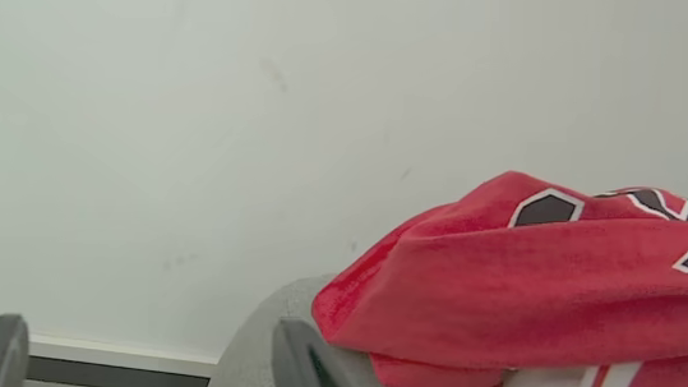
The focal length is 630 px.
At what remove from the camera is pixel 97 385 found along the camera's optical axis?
0.756 metres

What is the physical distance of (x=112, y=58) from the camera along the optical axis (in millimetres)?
620

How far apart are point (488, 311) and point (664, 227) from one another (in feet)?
0.231

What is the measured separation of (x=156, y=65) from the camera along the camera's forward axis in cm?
63.3

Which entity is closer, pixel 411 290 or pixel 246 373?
pixel 411 290

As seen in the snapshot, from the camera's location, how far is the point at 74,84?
0.619 m

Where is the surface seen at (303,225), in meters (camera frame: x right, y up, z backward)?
(-0.047, -0.035, -0.731)

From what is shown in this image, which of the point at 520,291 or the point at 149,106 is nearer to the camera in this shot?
the point at 520,291

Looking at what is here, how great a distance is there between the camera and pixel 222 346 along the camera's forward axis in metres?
0.772

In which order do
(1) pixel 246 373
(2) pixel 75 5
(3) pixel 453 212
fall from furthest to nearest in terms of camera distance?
(2) pixel 75 5 > (1) pixel 246 373 > (3) pixel 453 212

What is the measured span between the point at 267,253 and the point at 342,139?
0.152 metres

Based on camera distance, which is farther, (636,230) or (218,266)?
(218,266)

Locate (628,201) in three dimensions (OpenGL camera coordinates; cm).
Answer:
(11.1, -0.5, -29.3)

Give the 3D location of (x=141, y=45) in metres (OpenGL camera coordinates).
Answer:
(-0.201, 0.151, -0.622)

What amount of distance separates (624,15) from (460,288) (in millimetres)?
504

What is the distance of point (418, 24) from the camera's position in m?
0.677

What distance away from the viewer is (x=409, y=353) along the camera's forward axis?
330 millimetres

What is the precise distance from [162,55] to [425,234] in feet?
1.323

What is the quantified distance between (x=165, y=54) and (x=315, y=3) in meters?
0.152

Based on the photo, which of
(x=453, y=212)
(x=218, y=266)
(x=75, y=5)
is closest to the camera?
(x=453, y=212)

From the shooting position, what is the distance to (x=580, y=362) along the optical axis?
0.271 metres

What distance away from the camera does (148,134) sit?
65.5cm

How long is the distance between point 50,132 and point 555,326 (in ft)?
1.775
